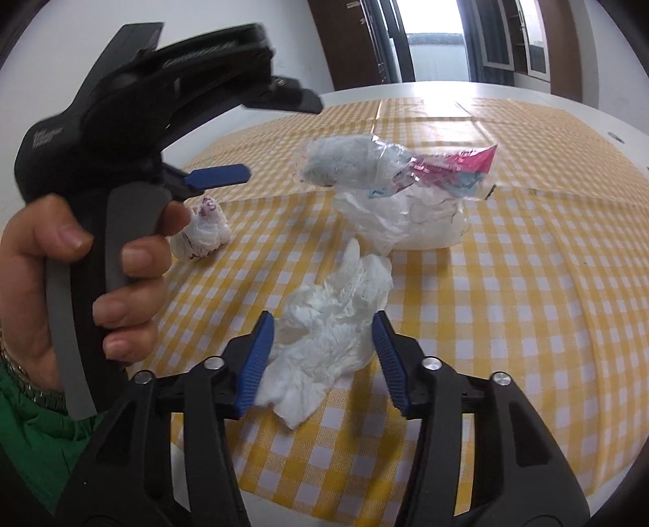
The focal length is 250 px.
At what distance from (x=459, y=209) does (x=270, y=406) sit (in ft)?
0.516

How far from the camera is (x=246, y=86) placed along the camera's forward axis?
8.2 centimetres

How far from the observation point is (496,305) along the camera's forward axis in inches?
4.81

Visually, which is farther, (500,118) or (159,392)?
(500,118)

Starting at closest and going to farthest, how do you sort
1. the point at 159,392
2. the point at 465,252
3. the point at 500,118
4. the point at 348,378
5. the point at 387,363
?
1. the point at 159,392
2. the point at 387,363
3. the point at 348,378
4. the point at 465,252
5. the point at 500,118

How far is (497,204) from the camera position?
181 millimetres

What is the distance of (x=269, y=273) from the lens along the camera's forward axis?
196 mm

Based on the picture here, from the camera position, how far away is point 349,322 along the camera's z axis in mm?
129

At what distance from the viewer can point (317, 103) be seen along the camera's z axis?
0.394 ft

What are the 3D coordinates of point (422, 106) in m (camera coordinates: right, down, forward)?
(0.226, -0.341, 0.453)

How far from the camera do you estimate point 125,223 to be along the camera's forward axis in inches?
3.19

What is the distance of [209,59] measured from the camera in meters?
0.061

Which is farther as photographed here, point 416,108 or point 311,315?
point 416,108

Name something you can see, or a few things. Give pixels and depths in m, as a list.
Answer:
- crumpled white tissue (329, 333): 0.124 m
- crumpled white bag (406, 223): 0.146 m

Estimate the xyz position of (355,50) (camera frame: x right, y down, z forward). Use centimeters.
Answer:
(28.5, -179.8, 158.8)

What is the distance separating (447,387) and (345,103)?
0.757 meters

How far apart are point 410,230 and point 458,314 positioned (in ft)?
0.194

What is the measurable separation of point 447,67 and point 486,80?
1.920ft
